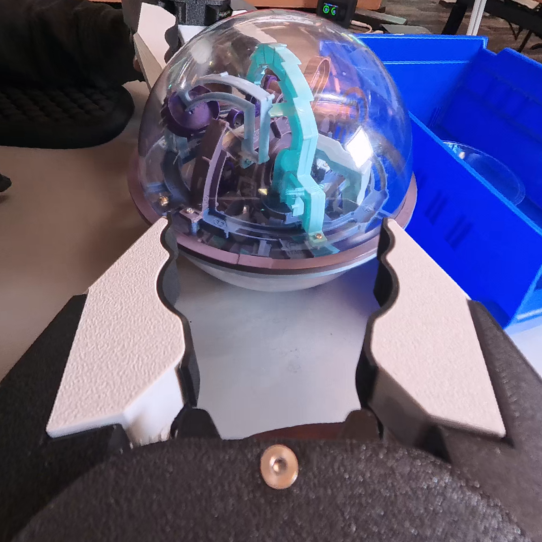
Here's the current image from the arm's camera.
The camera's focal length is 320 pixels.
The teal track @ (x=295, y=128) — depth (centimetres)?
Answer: Somewhere near 11.8 cm.
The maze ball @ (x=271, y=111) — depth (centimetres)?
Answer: Somewhere near 12.0 cm.
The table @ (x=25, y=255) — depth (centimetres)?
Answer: Somewhere near 23.5 cm.
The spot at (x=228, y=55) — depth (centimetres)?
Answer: Somewhere near 13.2 cm.
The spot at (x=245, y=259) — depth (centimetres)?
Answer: Somewhere near 13.1 cm.
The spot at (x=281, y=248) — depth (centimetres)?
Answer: Somewhere near 13.1 cm.
